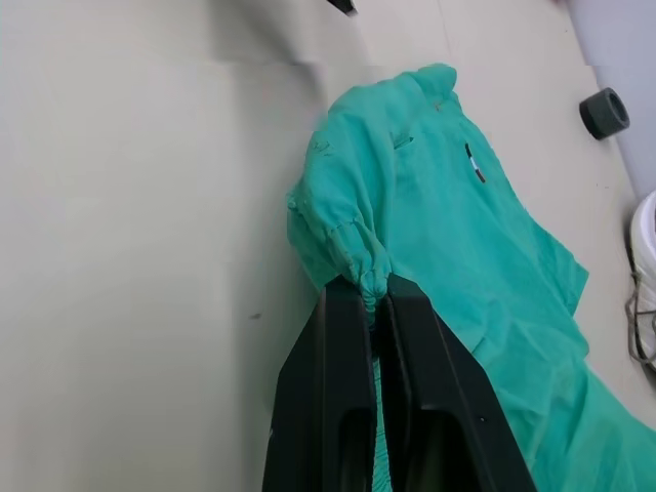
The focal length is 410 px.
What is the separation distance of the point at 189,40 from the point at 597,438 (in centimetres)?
32.3

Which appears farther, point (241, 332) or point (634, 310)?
point (634, 310)

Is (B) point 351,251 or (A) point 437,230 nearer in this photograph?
(B) point 351,251

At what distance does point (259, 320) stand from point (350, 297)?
0.353ft

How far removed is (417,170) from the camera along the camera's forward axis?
22.1 cm

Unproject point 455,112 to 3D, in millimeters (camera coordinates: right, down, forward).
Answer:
(94, -95, 285)

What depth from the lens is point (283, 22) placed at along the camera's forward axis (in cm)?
26.9

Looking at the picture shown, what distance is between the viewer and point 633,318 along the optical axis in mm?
441

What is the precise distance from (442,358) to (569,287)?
300 millimetres

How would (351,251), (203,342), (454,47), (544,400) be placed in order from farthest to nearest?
(454,47)
(544,400)
(203,342)
(351,251)

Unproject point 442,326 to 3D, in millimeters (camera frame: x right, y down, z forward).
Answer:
(22, 15, 74)

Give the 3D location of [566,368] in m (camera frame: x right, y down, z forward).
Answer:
(0.143, 0.072, 0.235)

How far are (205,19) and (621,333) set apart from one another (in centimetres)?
47.7

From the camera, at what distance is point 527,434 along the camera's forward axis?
0.206 m

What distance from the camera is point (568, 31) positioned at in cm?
64.2

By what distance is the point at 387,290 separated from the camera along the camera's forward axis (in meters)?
0.083

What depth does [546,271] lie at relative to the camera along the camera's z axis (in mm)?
316

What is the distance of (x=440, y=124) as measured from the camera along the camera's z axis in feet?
0.862

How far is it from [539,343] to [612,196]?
40.8 centimetres

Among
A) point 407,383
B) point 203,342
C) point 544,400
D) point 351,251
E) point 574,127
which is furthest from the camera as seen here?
point 574,127

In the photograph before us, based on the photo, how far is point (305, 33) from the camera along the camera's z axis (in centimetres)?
27.9

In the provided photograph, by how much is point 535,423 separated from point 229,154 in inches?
8.42

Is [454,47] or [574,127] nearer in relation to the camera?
[454,47]
